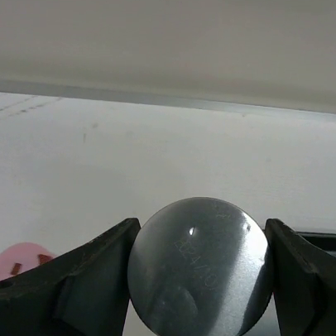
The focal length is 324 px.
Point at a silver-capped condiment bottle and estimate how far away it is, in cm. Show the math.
Location: (199, 270)
Opposite edges: (128, 273), (272, 273)
Size in pixels = 272 - 128 = 144 px
True size ≈ 5.6 cm
Distance from the camera = focal length * true size / size in pixels = 324 * 5.6 / 144 = 12.6 cm
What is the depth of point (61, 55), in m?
0.435
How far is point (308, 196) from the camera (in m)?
0.436
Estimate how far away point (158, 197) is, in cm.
41.1
